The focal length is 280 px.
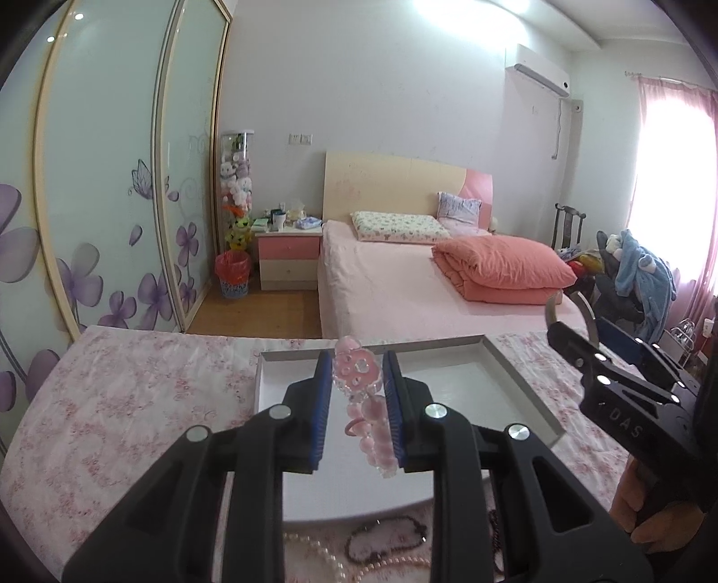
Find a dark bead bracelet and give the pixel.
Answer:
[386, 543]

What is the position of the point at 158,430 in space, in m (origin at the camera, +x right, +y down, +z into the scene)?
(-0.222, 0.153, 0.217)

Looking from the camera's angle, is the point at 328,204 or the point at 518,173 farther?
the point at 518,173

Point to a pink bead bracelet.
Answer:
[359,381]

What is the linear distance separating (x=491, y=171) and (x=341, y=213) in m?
1.46

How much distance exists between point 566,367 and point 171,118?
72.64 inches

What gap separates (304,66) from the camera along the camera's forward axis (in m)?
1.54

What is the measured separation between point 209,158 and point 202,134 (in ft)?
0.75

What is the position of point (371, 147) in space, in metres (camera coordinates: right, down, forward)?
(0.109, -1.135, 1.949)

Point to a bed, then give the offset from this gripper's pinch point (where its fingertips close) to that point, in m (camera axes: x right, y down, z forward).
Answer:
(404,287), offset (0.216, -0.058, 1.135)

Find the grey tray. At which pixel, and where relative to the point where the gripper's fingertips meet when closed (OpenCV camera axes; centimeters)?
(525,390), offset (21.9, 9.3, 16.5)

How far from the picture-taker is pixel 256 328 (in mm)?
1580

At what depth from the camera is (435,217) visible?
86.42 inches

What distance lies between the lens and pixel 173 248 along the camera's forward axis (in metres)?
1.30

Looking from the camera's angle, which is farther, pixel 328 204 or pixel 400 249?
pixel 328 204

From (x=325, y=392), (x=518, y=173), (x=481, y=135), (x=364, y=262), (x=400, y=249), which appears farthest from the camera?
(x=518, y=173)

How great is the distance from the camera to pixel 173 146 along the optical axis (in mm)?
1114

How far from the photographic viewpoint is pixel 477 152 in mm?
2068

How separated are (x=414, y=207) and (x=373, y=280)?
1130 millimetres

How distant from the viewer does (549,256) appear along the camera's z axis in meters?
1.20

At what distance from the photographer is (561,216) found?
206.5 centimetres
